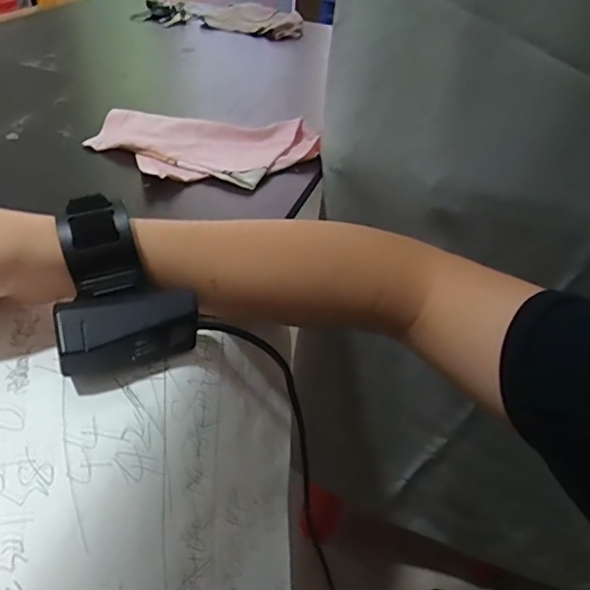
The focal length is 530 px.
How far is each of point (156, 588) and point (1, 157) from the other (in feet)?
1.353

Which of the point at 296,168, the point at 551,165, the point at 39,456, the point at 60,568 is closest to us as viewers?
the point at 60,568

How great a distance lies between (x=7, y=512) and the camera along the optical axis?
21.1cm

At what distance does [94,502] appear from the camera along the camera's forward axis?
22.3 cm

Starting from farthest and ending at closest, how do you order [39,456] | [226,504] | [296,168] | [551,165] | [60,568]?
[296,168] → [551,165] → [226,504] → [39,456] → [60,568]

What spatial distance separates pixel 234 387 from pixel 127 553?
11.3 cm

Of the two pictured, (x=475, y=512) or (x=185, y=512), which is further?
(x=475, y=512)

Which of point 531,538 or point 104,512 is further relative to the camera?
point 531,538

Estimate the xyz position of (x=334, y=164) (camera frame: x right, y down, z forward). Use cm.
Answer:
(3.6, -11.8, 47.7)

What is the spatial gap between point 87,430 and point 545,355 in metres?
0.242

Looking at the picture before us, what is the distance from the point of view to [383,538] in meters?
0.935

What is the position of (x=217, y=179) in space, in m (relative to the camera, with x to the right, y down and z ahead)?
(-0.066, -0.099, 0.452)

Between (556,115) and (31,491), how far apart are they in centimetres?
40.7

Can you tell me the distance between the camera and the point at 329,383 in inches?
25.94

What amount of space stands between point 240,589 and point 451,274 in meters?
0.224

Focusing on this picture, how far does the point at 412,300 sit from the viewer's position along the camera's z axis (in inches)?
12.88

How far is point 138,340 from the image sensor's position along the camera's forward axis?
264 millimetres

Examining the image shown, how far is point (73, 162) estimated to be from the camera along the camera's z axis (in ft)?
1.574

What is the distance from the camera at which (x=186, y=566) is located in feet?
0.824

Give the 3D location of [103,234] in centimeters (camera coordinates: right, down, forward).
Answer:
(-9.8, -3.1, 27.0)

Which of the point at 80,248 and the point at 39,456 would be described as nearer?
the point at 39,456

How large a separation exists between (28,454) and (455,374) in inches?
9.33

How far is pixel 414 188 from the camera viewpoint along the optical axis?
0.442 m
